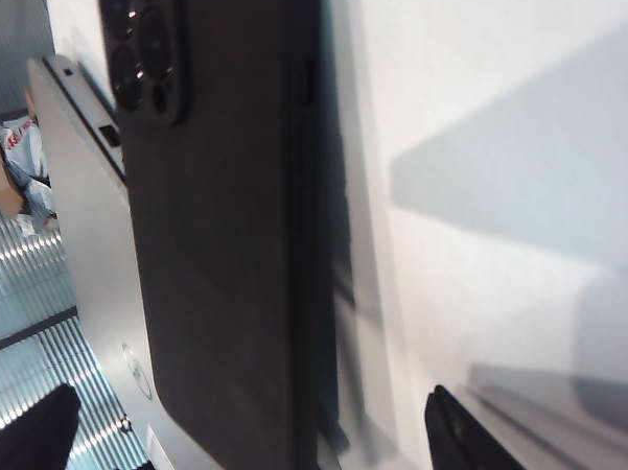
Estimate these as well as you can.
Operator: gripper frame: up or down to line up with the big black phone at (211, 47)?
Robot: up
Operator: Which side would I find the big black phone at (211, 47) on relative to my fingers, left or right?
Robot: left
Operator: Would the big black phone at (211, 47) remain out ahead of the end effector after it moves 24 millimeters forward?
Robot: yep
